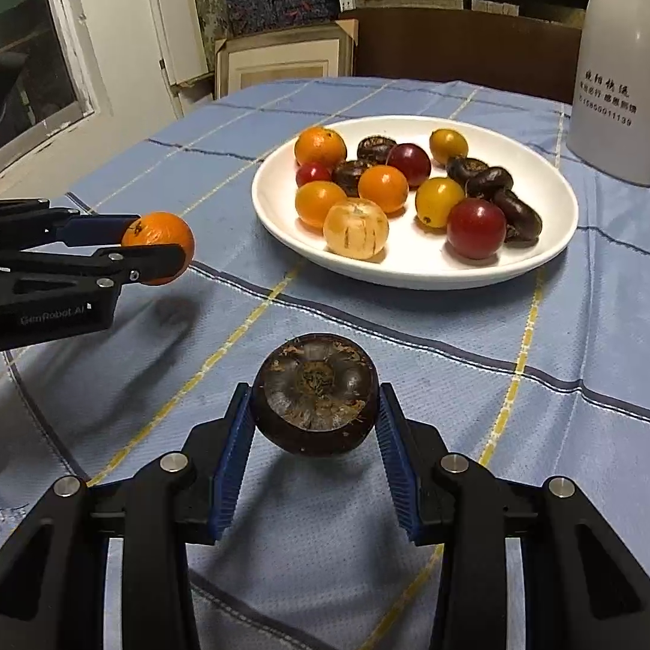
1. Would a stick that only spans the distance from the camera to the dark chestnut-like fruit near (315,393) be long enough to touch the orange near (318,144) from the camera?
no
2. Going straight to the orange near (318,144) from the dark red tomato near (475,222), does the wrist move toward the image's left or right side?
left
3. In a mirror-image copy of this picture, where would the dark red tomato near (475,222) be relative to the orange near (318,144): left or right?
left
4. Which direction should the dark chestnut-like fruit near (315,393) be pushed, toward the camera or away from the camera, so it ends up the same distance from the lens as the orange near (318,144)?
away from the camera
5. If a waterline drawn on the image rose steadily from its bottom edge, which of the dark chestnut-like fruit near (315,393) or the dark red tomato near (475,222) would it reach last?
the dark red tomato
